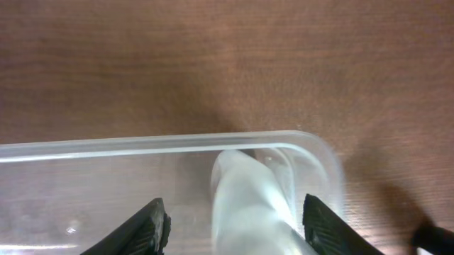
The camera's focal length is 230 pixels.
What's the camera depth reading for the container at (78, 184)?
17.8 centimetres
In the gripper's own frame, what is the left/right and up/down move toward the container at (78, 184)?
Left by 11.4 centimetres and down by 4.4 centimetres
